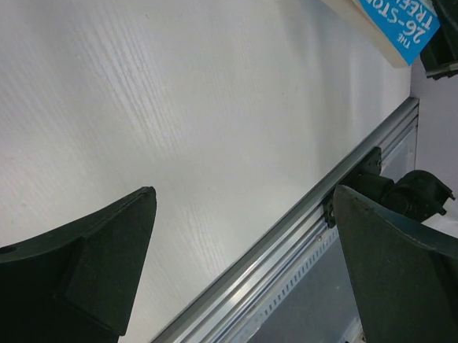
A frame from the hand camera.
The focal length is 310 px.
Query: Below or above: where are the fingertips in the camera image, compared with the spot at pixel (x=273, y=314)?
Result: above
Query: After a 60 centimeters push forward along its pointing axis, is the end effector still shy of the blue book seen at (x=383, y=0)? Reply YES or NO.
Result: NO
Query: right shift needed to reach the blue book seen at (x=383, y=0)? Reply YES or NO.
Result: YES
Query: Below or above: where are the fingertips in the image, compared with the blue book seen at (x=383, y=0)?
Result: below
